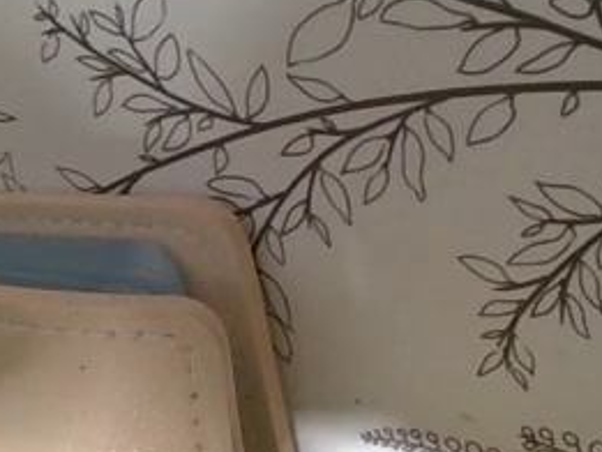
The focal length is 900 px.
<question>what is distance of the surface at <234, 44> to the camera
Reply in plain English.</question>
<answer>The estimated depth of the surface at <234, 44> from the camera is 9.0 cm.</answer>
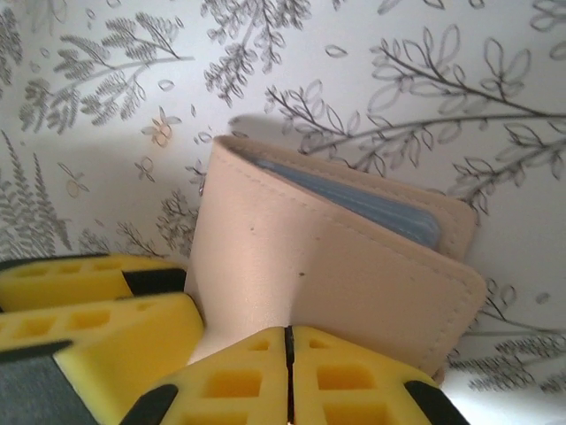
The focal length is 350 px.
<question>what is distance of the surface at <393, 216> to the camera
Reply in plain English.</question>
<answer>The estimated depth of the surface at <393, 216> from the camera is 8.4 cm.</answer>
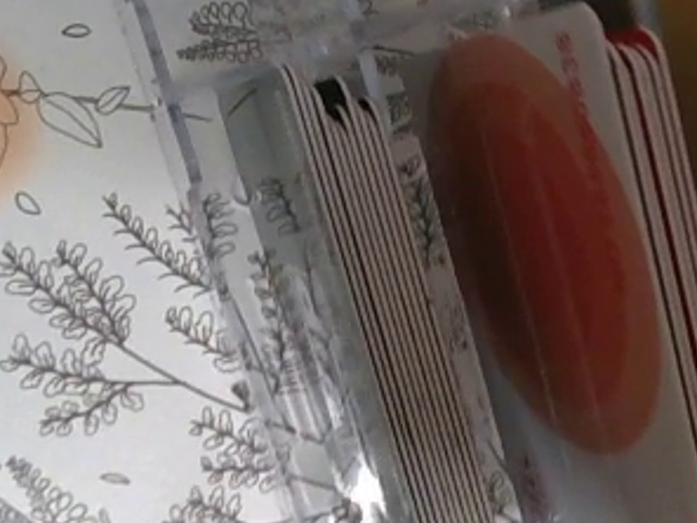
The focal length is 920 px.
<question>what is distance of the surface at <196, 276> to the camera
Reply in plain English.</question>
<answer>The estimated depth of the surface at <196, 276> from the camera is 16.2 cm.</answer>
